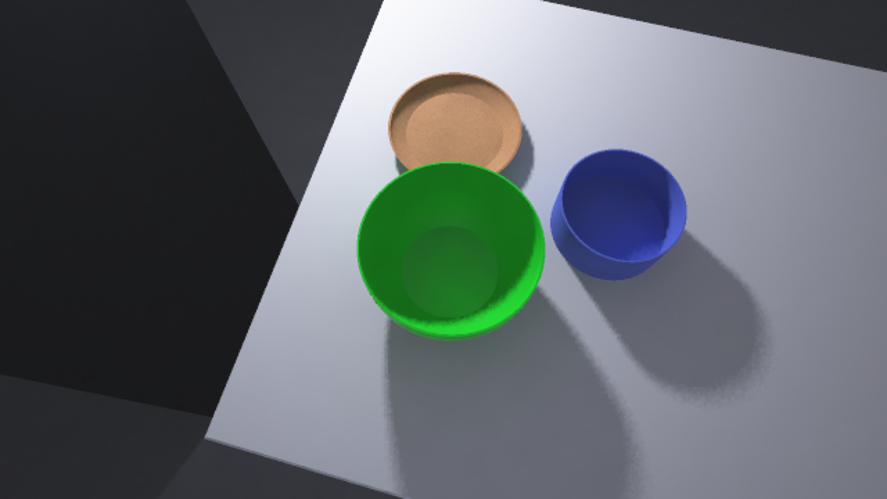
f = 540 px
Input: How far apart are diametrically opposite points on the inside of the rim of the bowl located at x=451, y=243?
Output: Approx. 0.151 metres.
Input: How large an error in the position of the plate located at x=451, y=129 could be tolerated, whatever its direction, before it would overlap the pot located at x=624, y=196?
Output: Approx. 0.057 metres.
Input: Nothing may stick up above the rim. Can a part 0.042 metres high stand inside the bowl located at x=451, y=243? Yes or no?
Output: Yes.
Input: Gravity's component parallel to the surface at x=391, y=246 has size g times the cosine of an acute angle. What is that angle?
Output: Approx. 42°.
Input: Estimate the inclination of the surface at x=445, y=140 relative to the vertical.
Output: Approx. 90°.
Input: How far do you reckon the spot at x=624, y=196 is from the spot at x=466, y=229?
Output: Approx. 0.162 metres.
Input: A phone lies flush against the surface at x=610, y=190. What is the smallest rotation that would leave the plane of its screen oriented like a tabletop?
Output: Approx. 0°.
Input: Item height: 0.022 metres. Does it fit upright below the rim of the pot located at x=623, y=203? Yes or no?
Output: Yes.
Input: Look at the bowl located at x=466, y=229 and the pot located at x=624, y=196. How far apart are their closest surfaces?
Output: Approx. 0.029 metres.
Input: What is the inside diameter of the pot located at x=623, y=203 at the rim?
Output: Approx. 0.109 metres.
